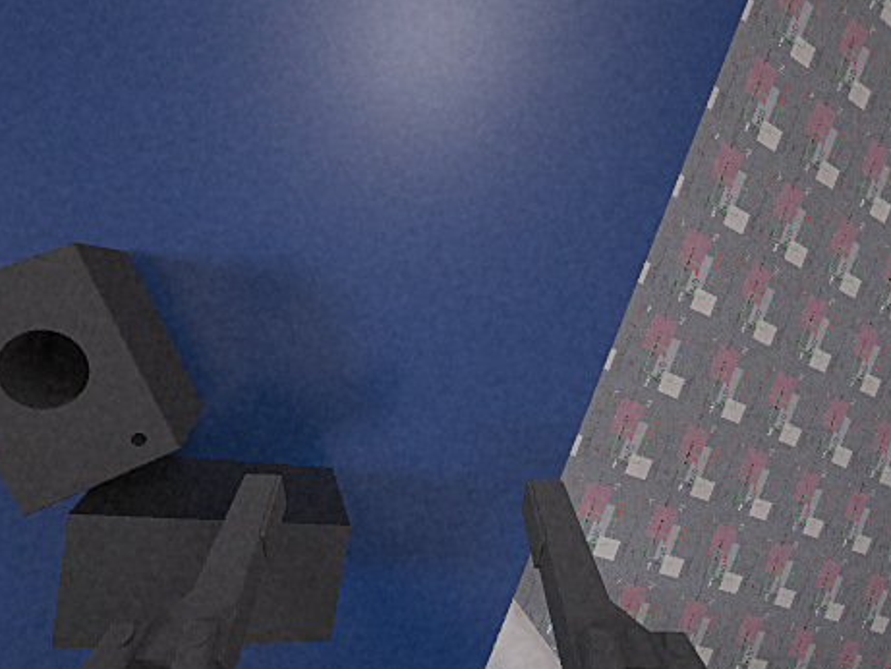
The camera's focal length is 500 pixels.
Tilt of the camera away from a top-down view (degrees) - 20 degrees
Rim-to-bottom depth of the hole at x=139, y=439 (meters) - 0.005 metres
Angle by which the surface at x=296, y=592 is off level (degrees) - 0 degrees
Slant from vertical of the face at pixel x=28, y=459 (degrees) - 90 degrees
